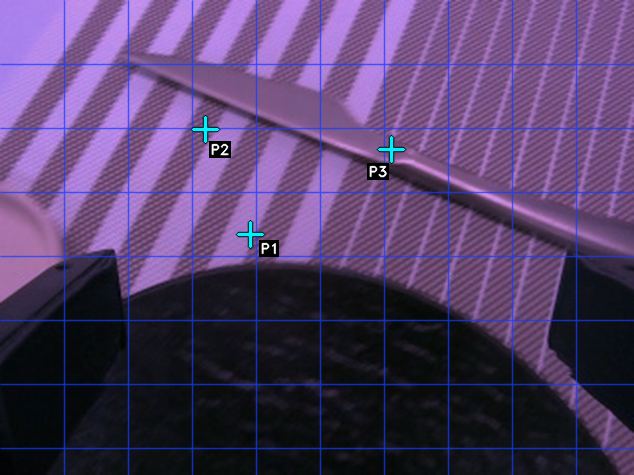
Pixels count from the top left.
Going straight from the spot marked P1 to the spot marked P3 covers 6.5 centimetres.
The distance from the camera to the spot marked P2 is 17.4 centimetres.
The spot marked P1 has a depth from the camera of 16.2 centimetres.
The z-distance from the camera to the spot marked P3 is 17.2 centimetres.
